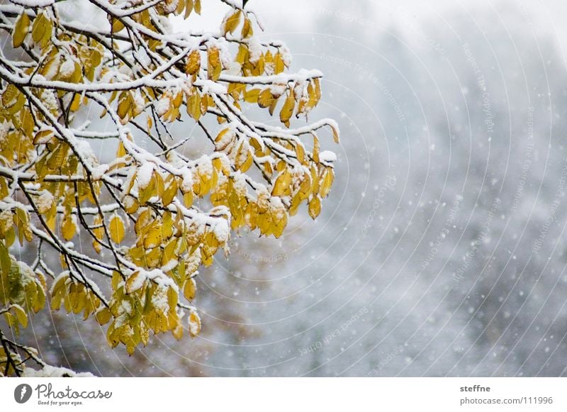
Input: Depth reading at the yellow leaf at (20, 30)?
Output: Approximately 1.81 meters.
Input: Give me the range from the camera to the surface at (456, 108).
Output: It's about 2.64 meters away.
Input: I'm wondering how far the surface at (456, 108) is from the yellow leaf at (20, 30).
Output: About 1.42 meters apart.
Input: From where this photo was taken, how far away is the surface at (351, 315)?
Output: It's 2.65 meters away.
